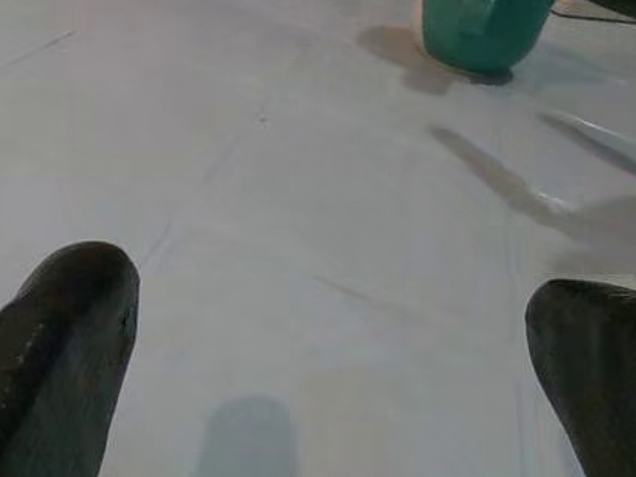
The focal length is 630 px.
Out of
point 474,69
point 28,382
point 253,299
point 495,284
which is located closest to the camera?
point 28,382

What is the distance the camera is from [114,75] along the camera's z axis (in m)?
0.280

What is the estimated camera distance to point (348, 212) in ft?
0.747

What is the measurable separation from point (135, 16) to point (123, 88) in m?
0.097

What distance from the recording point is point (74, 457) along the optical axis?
7.5cm

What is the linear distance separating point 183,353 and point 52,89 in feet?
0.509

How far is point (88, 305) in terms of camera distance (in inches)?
3.15

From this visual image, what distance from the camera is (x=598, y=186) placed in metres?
0.290

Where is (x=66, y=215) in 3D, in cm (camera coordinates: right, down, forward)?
(-7.8, -0.7, 19.2)

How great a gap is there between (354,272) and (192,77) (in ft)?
0.484

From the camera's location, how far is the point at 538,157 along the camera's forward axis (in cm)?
30.1

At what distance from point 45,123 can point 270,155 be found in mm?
87

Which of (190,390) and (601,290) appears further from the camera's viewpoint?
(190,390)

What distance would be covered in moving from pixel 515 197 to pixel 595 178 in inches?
2.22

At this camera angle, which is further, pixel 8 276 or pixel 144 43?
pixel 144 43

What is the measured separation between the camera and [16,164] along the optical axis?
209 mm

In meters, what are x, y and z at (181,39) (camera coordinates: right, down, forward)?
(-0.072, -0.105, 0.331)

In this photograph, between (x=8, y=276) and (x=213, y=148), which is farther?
(x=213, y=148)

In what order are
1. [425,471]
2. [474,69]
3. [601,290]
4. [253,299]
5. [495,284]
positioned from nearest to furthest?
1. [601,290]
2. [425,471]
3. [253,299]
4. [495,284]
5. [474,69]

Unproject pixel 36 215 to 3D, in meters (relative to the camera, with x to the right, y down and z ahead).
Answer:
(-0.086, -0.007, 0.189)

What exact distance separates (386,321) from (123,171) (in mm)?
107

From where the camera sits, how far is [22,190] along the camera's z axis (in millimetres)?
198

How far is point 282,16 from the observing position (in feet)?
1.301
